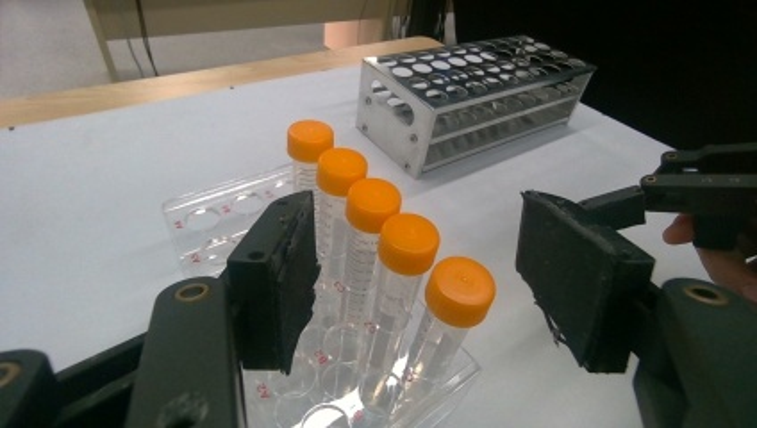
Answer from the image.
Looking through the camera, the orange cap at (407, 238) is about 132 mm away.
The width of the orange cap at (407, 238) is 19 mm.
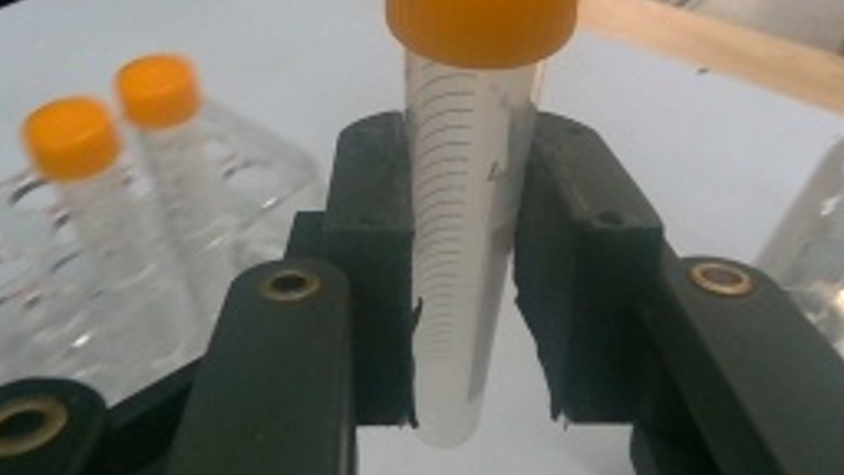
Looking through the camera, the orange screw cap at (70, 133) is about 168 mm away.
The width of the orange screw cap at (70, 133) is 18 mm.
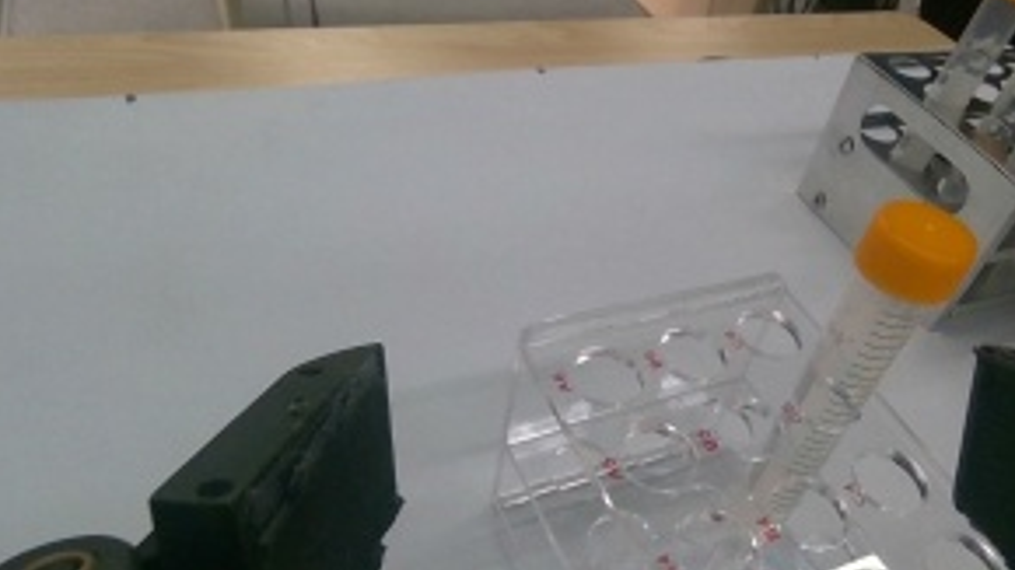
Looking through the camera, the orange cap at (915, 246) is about 143 mm away.
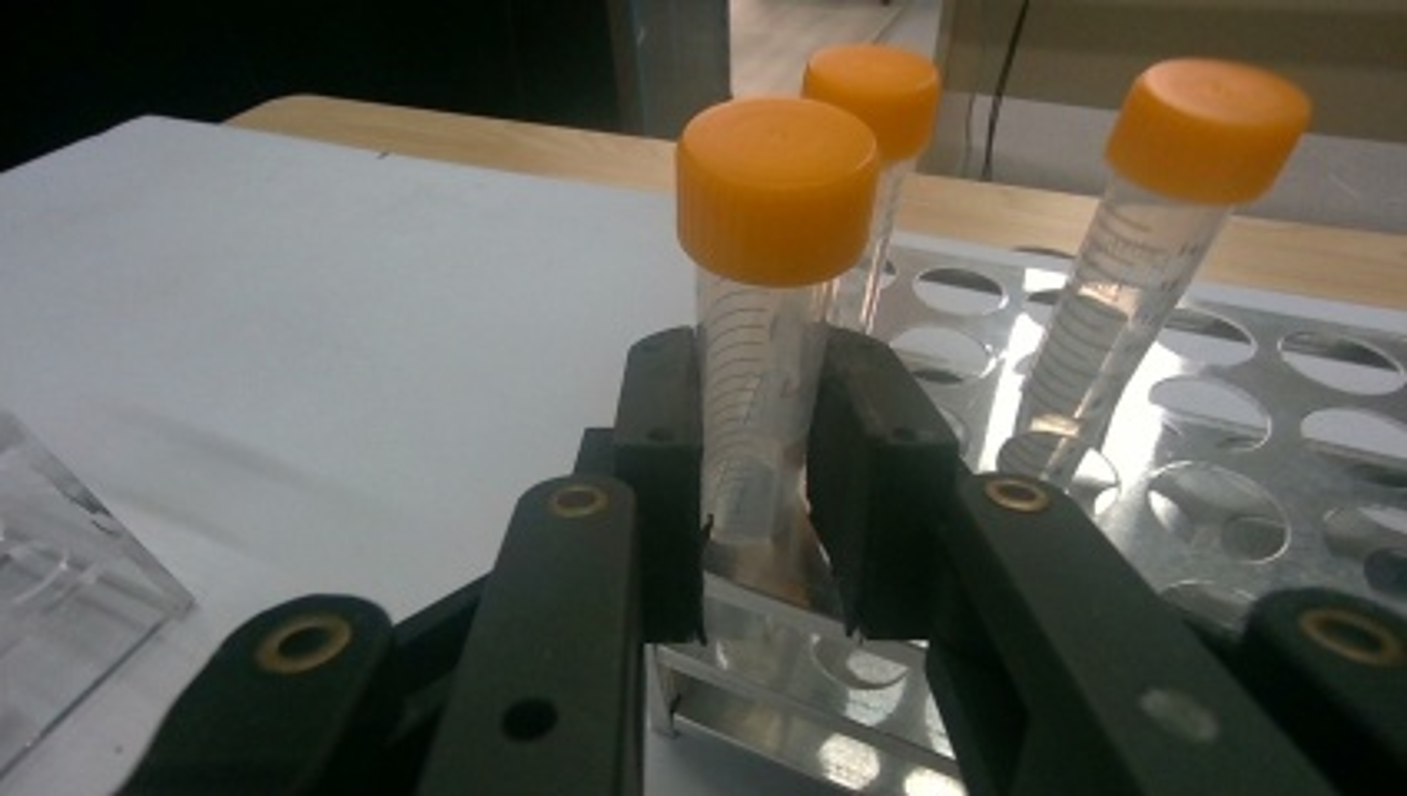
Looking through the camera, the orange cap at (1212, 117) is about 88 mm away.
